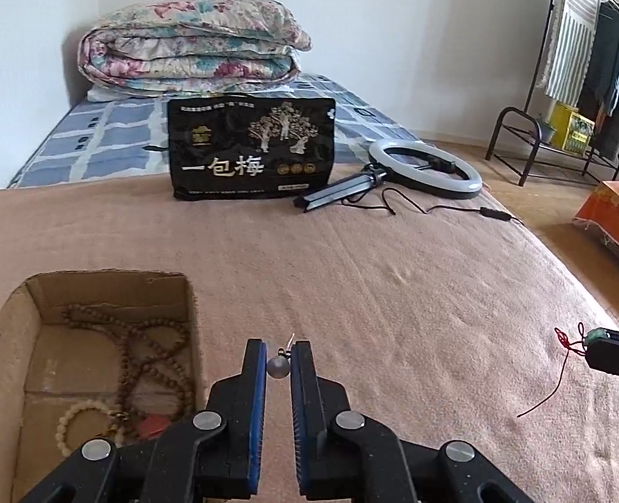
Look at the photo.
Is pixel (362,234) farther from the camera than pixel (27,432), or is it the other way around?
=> pixel (362,234)
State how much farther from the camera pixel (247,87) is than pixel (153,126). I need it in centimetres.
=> about 33.3 cm
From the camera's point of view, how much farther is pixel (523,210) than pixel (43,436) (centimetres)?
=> about 130.9 cm
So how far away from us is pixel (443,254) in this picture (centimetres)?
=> about 49.0 cm
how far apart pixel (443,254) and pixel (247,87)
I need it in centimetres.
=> about 90.4 cm
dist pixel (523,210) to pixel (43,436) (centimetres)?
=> about 184.4 cm
